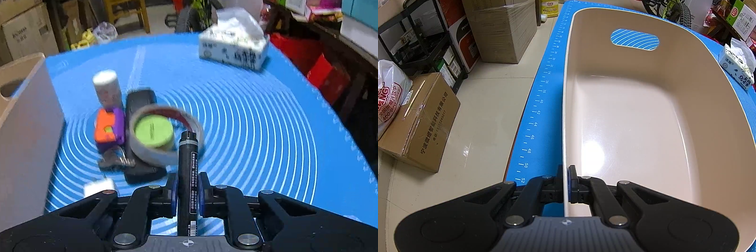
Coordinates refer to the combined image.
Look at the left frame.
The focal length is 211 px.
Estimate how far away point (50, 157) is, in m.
0.232
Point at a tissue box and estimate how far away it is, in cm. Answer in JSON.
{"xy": [233, 48], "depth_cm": 38.3}
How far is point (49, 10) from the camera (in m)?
0.891
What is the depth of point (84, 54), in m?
0.518
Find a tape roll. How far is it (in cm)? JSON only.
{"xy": [166, 154], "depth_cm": 22.3}
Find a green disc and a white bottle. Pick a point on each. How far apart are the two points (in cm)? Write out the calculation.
Green disc: pixel (151, 131), depth ≈ 24.2 cm
White bottle: pixel (106, 87), depth ≈ 28.1 cm
Gap in the image plane ≈ 9.7 cm
Depth gap = 28.1 - 24.2 = 3.9 cm
Straight-line distance = √(gap in the image plane² + depth gap²) = √(9.7² + 3.9²) = 10.5 cm
